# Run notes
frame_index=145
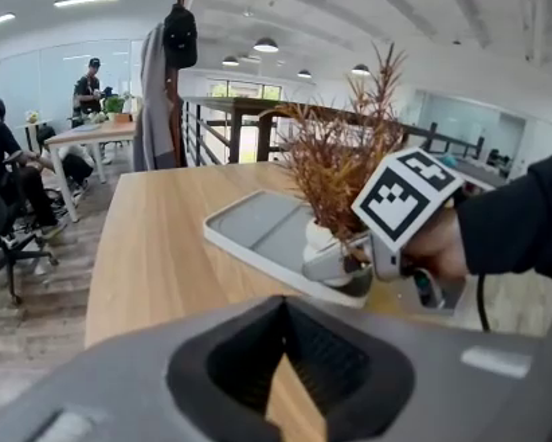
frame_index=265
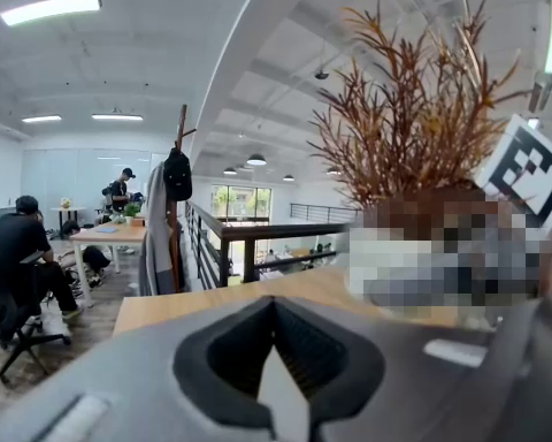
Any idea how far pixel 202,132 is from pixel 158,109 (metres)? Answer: Somewhere around 2.62 metres.
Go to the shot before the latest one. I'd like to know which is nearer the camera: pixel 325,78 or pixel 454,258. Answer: Pixel 454,258.
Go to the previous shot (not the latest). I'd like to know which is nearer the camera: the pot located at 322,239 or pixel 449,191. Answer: Pixel 449,191 sits closer.
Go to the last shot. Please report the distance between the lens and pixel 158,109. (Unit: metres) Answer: Its depth is about 3.26 metres.
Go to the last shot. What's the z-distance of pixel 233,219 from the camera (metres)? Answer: Roughly 5.69 metres from the viewpoint.
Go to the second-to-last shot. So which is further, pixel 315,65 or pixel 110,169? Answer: Pixel 315,65 sits farther back.
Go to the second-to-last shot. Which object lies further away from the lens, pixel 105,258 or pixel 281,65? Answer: Pixel 281,65, by depth.
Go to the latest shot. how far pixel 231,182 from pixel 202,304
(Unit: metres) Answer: About 5.43 metres.
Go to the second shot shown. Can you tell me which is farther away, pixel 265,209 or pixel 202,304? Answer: Pixel 265,209 lies farther out.
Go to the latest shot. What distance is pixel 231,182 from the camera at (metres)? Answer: It's roughly 5.62 metres from the lens.
